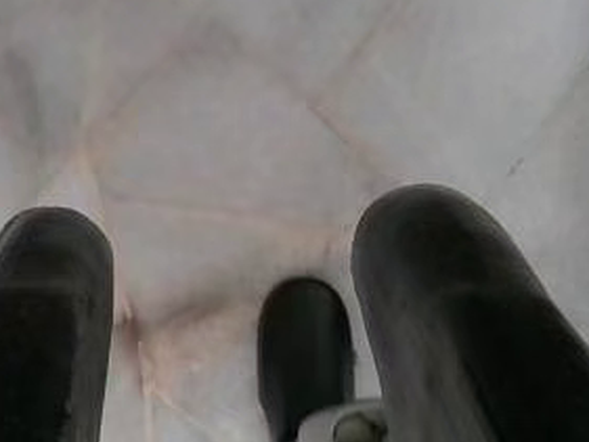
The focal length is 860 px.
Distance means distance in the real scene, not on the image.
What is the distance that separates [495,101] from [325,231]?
0.163 m

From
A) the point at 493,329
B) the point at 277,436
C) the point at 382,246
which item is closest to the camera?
the point at 493,329

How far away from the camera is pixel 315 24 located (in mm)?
651

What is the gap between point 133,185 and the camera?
0.639m

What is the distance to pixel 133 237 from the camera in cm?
64.0

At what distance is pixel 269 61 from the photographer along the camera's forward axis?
2.123 feet

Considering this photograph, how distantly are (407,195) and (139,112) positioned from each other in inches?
21.68

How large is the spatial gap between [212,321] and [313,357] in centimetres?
8.1

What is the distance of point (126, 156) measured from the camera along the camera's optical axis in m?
0.637

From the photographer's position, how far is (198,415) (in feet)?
2.119

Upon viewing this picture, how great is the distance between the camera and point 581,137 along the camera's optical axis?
0.675 m

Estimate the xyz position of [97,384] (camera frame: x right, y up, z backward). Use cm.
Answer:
(-2.1, -1.8, -9.0)

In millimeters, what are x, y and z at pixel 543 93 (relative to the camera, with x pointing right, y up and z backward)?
(187, 98, -672)

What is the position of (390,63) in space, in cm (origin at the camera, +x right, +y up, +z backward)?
(7.1, 12.1, -65.8)

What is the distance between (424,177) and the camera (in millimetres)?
661

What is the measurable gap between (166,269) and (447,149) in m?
0.233

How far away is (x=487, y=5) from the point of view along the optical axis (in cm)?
66.6

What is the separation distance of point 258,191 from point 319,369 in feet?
0.461

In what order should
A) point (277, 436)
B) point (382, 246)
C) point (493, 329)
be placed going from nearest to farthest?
point (493, 329), point (382, 246), point (277, 436)

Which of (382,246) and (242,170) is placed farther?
(242,170)

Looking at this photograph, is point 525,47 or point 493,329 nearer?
point 493,329

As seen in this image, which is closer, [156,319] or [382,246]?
[382,246]

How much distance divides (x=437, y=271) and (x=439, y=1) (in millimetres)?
610
